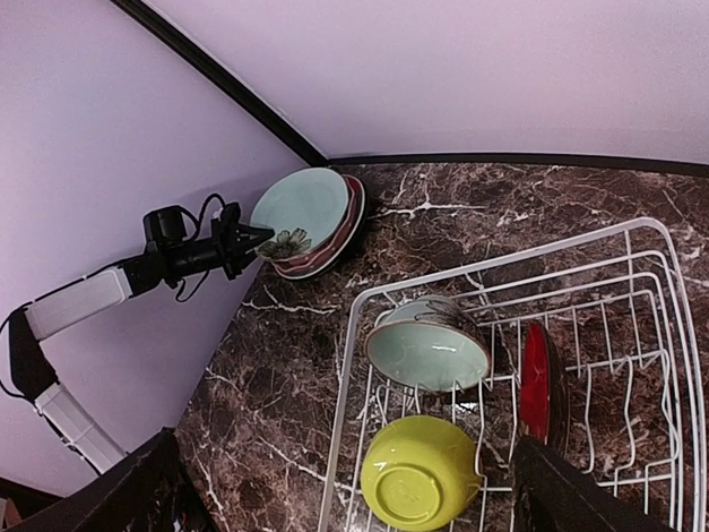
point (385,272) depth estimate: 56.6 cm
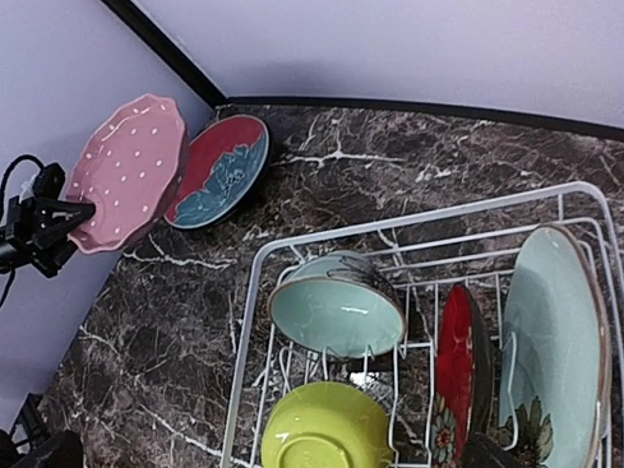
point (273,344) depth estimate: 49.1 cm
